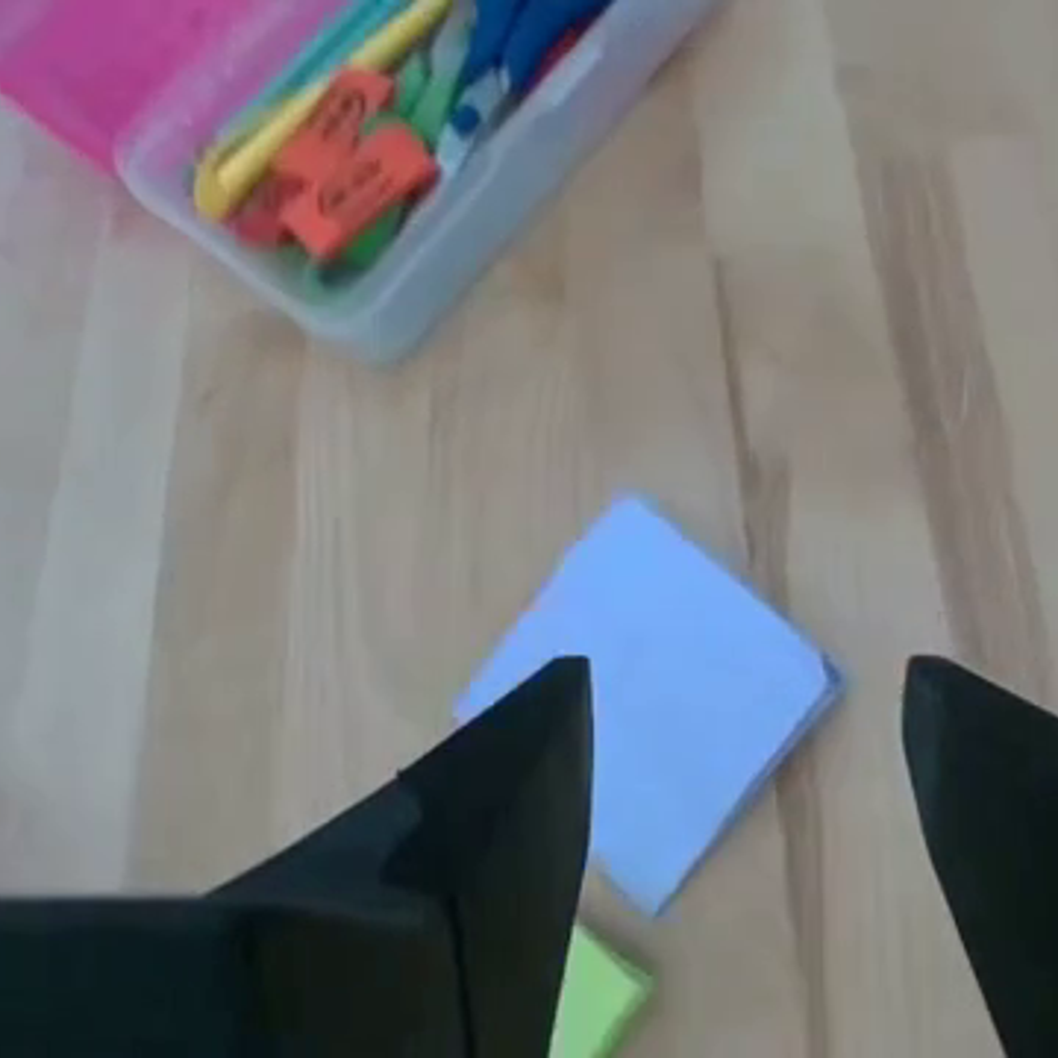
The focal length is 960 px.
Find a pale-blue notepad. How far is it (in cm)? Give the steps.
Position in the image: (712, 680)
Endpoints: (527, 611), (752, 796)
Apparent size = sqrt((752 - 527)^2 + (796 - 611)^2) = 291 px
Physical size: about 7.6 cm
Depth = focal length * physical size / apparent size = 960 * 7.6 / 291 = 25.1 cm
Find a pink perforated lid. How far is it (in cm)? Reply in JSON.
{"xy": [80, 57], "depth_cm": 37.2}
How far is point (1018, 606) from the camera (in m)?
0.231
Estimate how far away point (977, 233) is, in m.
0.270
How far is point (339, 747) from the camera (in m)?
0.263
